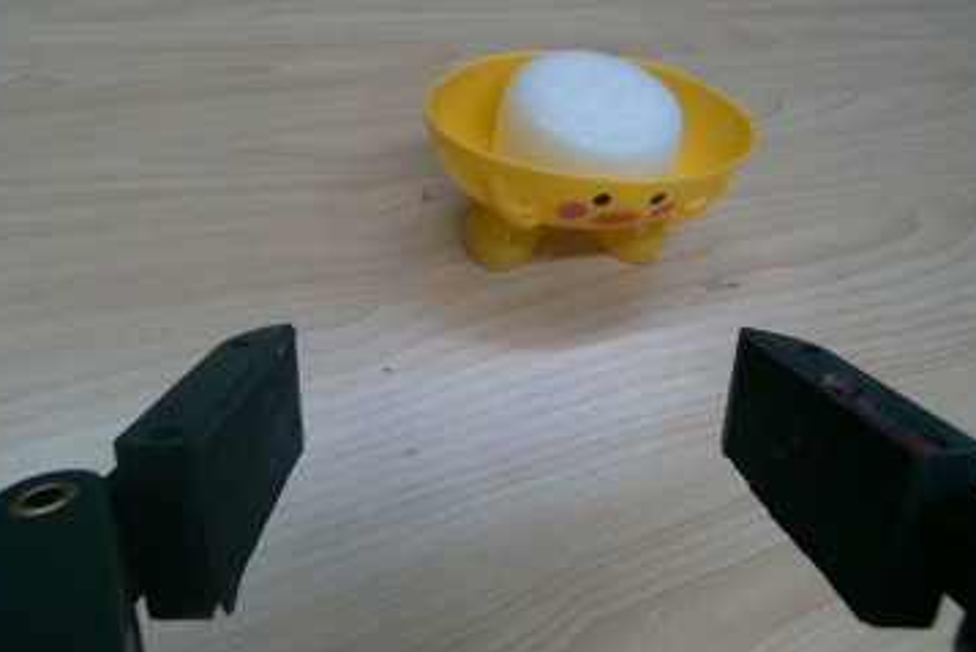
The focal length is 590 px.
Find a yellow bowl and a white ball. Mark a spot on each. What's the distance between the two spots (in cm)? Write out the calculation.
Yellow bowl: at (522, 195), depth ~ 19.8 cm
White ball: at (590, 121), depth ~ 19.8 cm
Difference in the image plane ~ 3.4 cm
Depth difference = 19.8 - 19.8 = 0.0 cm
Straight-line distance = sqrt(difference in the image plane**2 + depth difference**2) = sqrt(3.4**2 + 0.0**2) = 3.4 cm
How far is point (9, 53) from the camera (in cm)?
26.3
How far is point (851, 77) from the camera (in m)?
0.383
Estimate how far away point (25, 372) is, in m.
0.181
